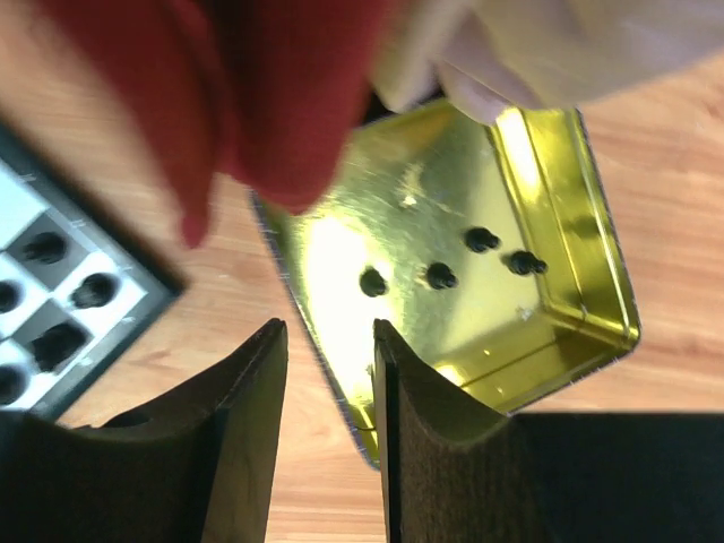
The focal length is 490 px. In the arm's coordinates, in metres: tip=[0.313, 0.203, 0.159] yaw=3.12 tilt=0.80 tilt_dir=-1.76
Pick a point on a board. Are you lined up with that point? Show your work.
Board: pixel (22, 293)
Where the gripper would land if lowered straight down: (300, 282)
Offset right in the image ≈ -0.142 m
Offset up in the image ≈ -0.002 m
Image right, in the arm's axes = (cos(yaw), sin(yaw)) = (cos(3.12), sin(3.12)) = (-1.000, 0.022)
Image up, in the arm's axes = (-sin(yaw), cos(yaw)) = (-0.022, -1.000)
Move = offset right × image right + offset up × image up = -0.142 × (-1.000, 0.022) + (-0.002) × (-0.022, -1.000) = (0.142, -0.001) m
New position = tip + move = (0.313, 0.203) + (0.142, -0.001) = (0.455, 0.202) m
Distance to move = √(0.142² + (-0.001)²) = 0.142 m
Lined up (within 0.02 m)? 0.142 ≥ 0.02, so no
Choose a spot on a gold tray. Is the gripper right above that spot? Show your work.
Gold tray: pixel (514, 333)
Where the gripper would land if lowered straight down: (300, 282)
Offset right in the image ≈ 0.137 m
Offset up in the image ≈ -0.035 m
Image right, in the arm's axes = (cos(yaw), sin(yaw)) = (cos(3.12), sin(3.12)) = (-1.000, 0.022)
Image up, in the arm's axes = (-sin(yaw), cos(yaw)) = (-0.022, -1.000)
Move = offset right × image right + offset up × image up = 0.137 × (-1.000, 0.022) + (-0.035) × (-0.022, -1.000) = (-0.136, 0.038) m
New position = tip + move = (0.313, 0.203) + (-0.136, 0.038) = (0.177, 0.241) m
Distance to move = √((-0.136)² + 0.038²) = 0.141 m
Lined up (within 0.02 m)? 0.141 ≥ 0.02, so no
